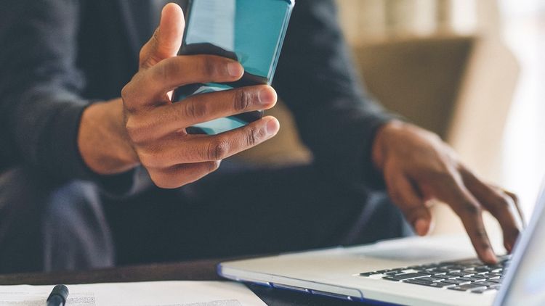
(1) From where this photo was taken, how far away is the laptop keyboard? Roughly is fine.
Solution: 65cm
